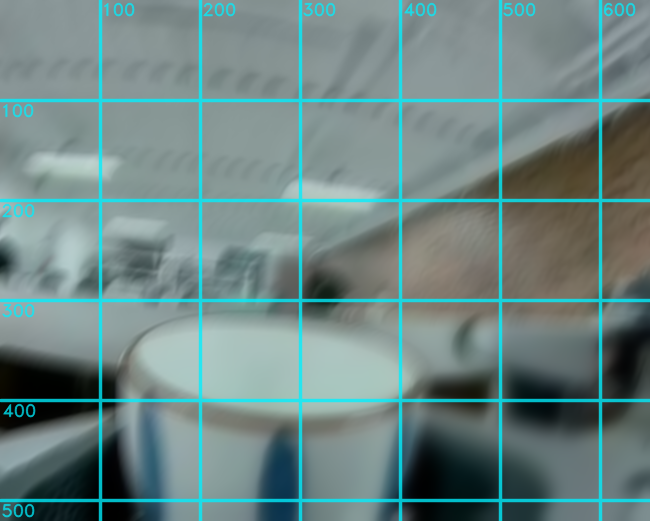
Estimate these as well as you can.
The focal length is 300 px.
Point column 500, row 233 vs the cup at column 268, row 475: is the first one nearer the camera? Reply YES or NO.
NO

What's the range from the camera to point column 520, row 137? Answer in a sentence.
From the viewpoint of this photo, point column 520, row 137 is 2.63 meters away.

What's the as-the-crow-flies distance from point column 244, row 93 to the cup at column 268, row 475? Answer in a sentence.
The straight-line distance between point column 244, row 93 and the cup at column 268, row 475 is 2.75 meters.

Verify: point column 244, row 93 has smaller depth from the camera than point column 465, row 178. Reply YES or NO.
YES

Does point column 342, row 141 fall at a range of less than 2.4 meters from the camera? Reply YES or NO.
NO

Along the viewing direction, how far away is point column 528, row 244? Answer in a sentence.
Measured from the camera, point column 528, row 244 is 2.55 meters away.

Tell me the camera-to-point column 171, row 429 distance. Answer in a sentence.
In this image, the depth of point column 171, row 429 is roughly 0.06 meters.

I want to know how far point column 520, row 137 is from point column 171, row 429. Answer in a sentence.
The distance of point column 520, row 137 from point column 171, row 429 is about 3.43 meters.

